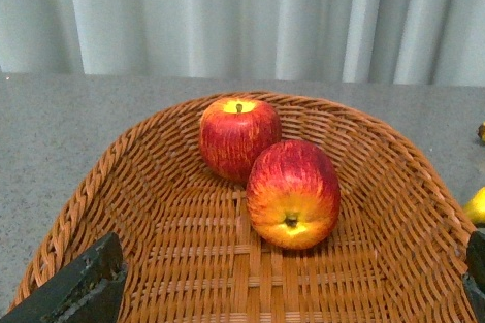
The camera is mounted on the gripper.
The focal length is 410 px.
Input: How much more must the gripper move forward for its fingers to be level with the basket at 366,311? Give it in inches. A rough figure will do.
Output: 3
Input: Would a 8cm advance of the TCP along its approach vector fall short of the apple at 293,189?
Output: yes
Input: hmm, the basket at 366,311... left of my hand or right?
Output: right
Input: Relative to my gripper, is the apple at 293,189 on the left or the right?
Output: right
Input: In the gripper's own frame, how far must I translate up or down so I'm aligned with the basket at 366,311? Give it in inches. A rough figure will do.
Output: 6 down
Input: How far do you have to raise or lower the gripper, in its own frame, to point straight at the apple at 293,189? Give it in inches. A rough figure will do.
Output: 3 down
